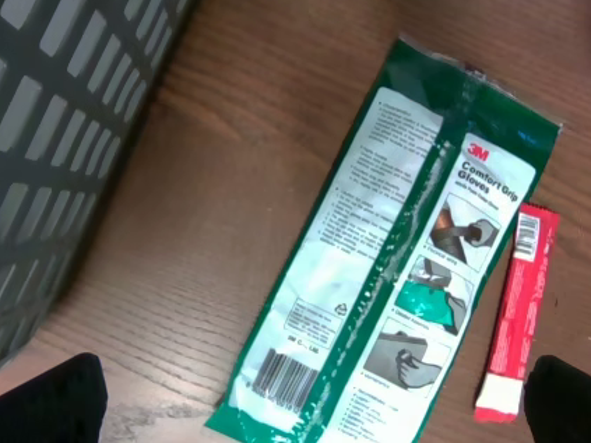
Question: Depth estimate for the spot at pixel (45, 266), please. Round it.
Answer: Depth: 9 inches.

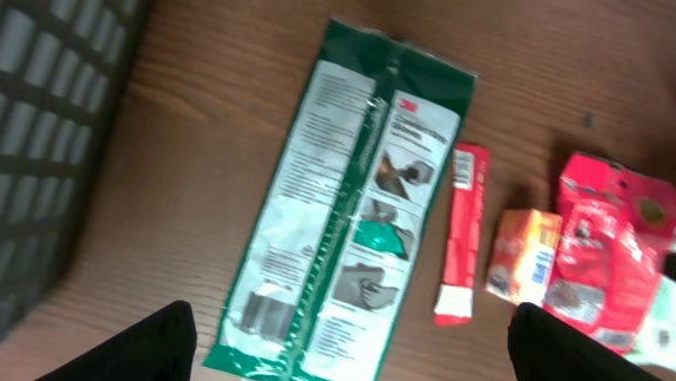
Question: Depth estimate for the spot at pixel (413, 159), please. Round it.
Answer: Depth: 13 inches.

